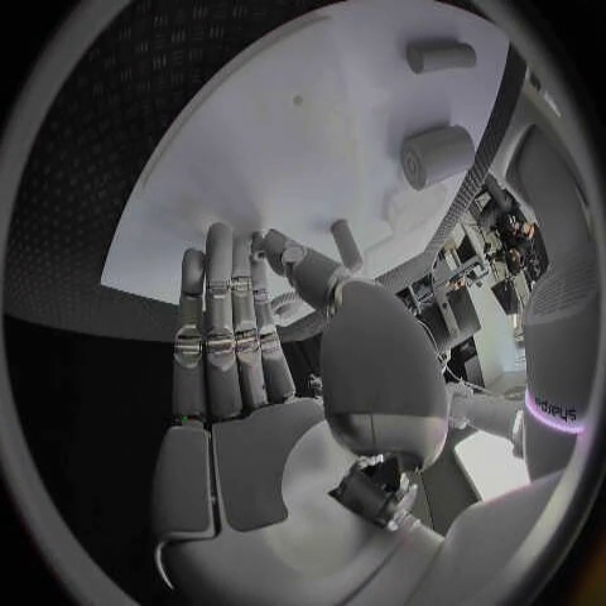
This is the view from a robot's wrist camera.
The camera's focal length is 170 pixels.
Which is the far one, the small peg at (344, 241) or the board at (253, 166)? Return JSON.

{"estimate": "small peg"}

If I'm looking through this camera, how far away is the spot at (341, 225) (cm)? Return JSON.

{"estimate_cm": 14.0}

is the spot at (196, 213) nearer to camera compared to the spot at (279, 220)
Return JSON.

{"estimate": true}

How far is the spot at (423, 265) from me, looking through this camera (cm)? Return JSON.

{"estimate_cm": 45.9}

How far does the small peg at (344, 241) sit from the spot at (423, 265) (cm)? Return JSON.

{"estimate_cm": 49.3}

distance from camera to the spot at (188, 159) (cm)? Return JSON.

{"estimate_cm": 6.5}

